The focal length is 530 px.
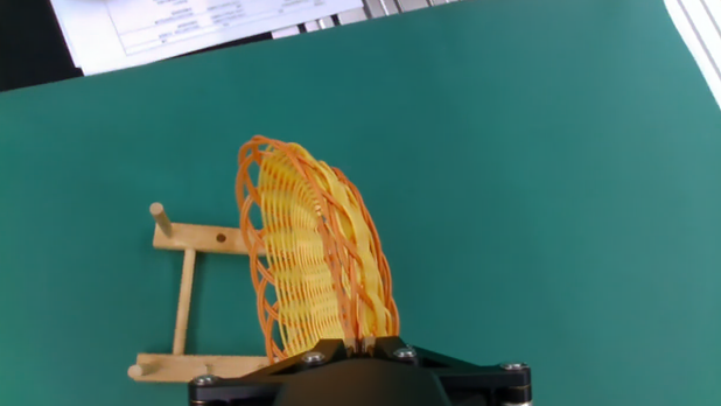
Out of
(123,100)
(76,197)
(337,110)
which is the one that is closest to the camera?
(76,197)

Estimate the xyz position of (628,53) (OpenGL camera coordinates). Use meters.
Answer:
(0.343, 0.192, -0.678)

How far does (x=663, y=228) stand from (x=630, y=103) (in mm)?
160

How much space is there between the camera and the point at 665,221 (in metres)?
0.619

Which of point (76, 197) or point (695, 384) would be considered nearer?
point (76, 197)

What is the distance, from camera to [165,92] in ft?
1.706

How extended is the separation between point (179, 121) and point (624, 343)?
20.26 inches

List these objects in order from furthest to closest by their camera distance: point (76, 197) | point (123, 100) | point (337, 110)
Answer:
point (337, 110)
point (123, 100)
point (76, 197)

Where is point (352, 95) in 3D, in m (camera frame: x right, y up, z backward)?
(-0.008, 0.116, -0.569)

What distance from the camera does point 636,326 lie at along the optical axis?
57.1 centimetres

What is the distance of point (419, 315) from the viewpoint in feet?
1.697

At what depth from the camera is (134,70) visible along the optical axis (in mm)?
520

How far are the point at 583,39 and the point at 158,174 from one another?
532 mm

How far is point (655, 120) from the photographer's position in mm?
657

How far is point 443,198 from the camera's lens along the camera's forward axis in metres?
0.559

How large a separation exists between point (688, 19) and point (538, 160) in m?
0.345

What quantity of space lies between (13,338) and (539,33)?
0.637 metres

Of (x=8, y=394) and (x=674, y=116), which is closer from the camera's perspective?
(x=8, y=394)

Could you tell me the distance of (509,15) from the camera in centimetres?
64.9

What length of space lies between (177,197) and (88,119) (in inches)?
4.34

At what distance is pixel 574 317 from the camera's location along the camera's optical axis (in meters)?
0.557

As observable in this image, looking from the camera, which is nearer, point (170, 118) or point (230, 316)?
point (230, 316)

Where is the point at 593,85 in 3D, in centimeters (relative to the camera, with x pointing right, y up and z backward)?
(28.6, 14.4, -64.9)
